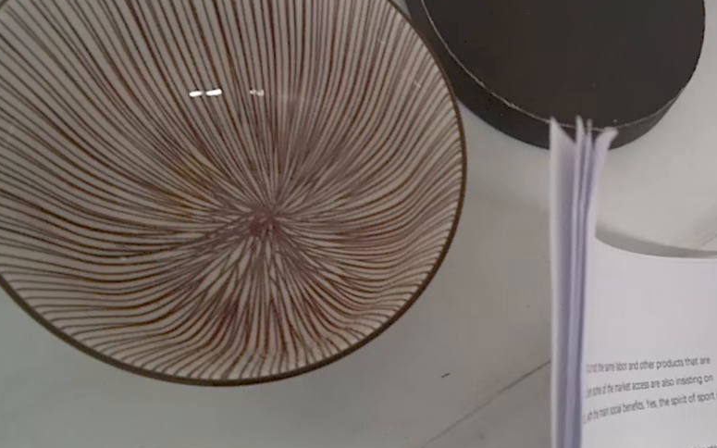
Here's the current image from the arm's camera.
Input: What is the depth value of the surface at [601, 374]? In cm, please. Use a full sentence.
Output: Seen from the camera, the surface at [601, 374] lies at a depth of 21.0 cm.
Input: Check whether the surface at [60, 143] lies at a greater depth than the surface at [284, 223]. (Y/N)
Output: N.
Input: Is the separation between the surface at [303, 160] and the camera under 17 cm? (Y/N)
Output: N.
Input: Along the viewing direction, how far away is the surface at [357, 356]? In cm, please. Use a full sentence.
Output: The camera is separated from the surface at [357, 356] by 21.2 cm.
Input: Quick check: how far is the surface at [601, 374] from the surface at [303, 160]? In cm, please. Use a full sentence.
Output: In the real scene, the surface at [601, 374] and the surface at [303, 160] are separated by 12.2 cm, point to point.
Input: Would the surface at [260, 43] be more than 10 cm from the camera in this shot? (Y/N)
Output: Y.
